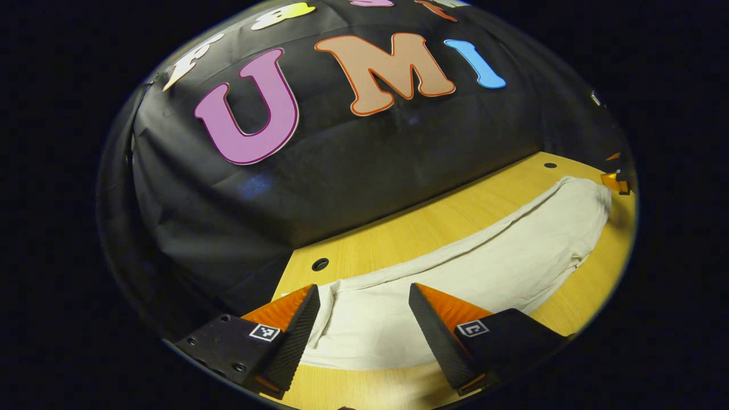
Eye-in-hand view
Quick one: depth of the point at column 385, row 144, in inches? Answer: 16.5 inches
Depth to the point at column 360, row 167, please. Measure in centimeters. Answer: 44.4 centimeters
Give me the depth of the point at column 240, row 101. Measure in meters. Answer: 0.292 meters
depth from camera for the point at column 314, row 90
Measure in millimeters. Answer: 318 millimeters
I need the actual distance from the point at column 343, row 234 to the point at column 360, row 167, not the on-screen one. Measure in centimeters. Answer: 25.0 centimeters
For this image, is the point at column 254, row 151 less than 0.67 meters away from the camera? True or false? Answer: true
